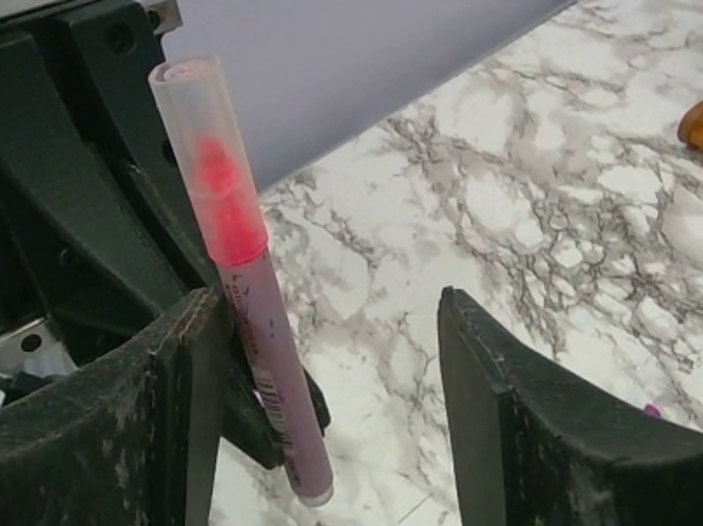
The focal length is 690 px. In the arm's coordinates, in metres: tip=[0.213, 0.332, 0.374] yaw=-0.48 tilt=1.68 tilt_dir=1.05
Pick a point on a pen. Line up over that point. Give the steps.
Pen: pixel (257, 333)
Going straight down, the gripper lands: below the image
Offset right in the image ≈ -0.014 m
Offset up in the image ≈ -0.007 m (as if seen from straight overhead; perspective puts the point's pixel above the landing spot)
Image right, in the arm's axes = (cos(yaw), sin(yaw)) = (cos(-0.48), sin(-0.48)) = (0.887, -0.462)
Image up, in the arm's axes = (-sin(yaw), cos(yaw)) = (0.462, 0.887)
Move = offset right × image right + offset up × image up = -0.014 × (0.887, -0.462) + (-0.007) × (0.462, 0.887) = (-0.016, 0.000) m
Goal = tip + move = (0.213, 0.332) + (-0.016, 0.000) = (0.197, 0.332) m
Length of the move = √((-0.016)² + 0.000²) = 0.016 m
Lined up before moving (within 0.02 m)? 0.016 < 0.02, so yes
